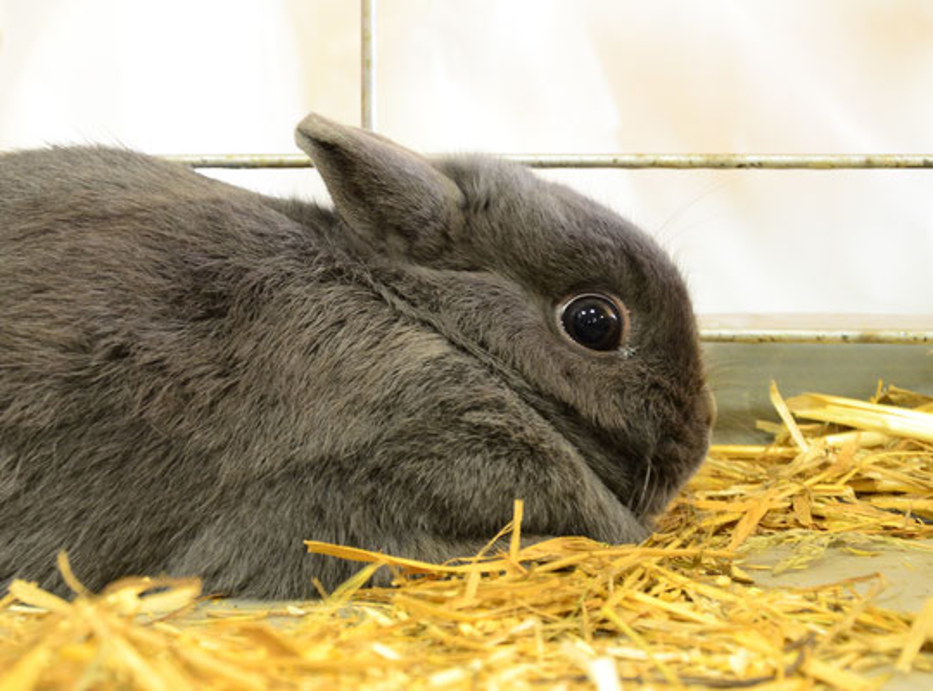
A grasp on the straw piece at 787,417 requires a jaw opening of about 3 millimetres.
